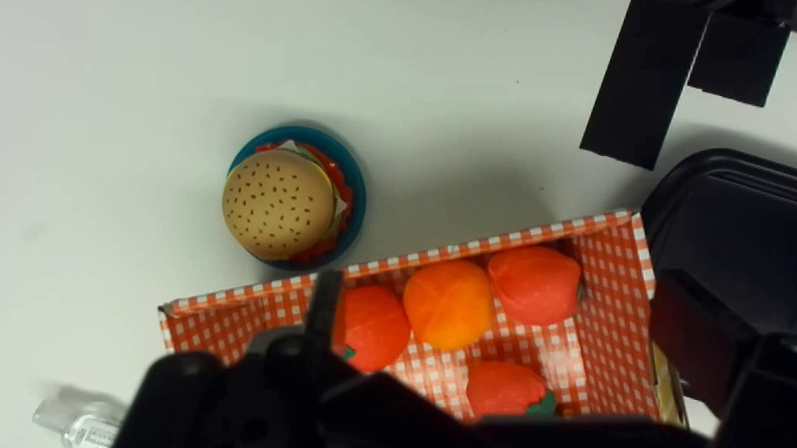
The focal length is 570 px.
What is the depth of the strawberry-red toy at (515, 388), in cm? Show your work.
Physical span ≈ 5.1 cm
Endpoints: (466, 390), (546, 387)
Apparent span = √((546 − 466)² + (390 − 387)²) = 80 px
Distance from the camera = focal length × physical span / apparent span = 570 × 5.1 / 80 = 36.3 cm
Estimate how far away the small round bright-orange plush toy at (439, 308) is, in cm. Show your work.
Physical span ≈ 5.7 cm
Endpoints: (407, 317), (493, 294)
Apparent span = √((493 − 407)² + (317 − 294)²) = 89 px
Distance from the camera = focal length × physical span / apparent span = 570 × 5.7 / 89 = 36.5 cm
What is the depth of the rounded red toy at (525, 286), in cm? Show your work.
Physical span ≈ 5.2 cm
Endpoints: (493, 286), (579, 286)
Apparent span = 579 − 493 = 86 px
Distance from the camera = focal length × physical span / apparent span = 570 × 5.2 / 86 = 34.5 cm
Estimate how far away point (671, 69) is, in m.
0.379
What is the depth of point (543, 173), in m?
0.392
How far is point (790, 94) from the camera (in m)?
0.374
